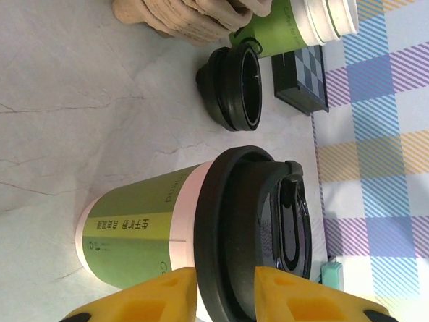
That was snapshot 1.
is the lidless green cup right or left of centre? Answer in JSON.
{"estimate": "right"}
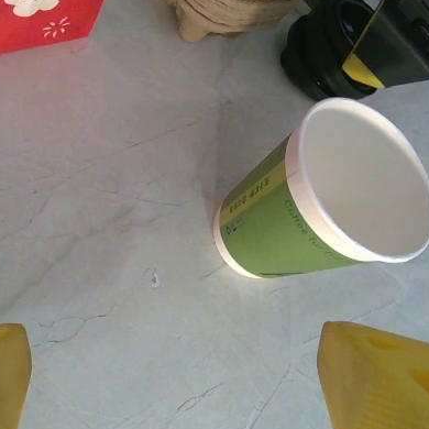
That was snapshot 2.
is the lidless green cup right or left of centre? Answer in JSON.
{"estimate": "right"}
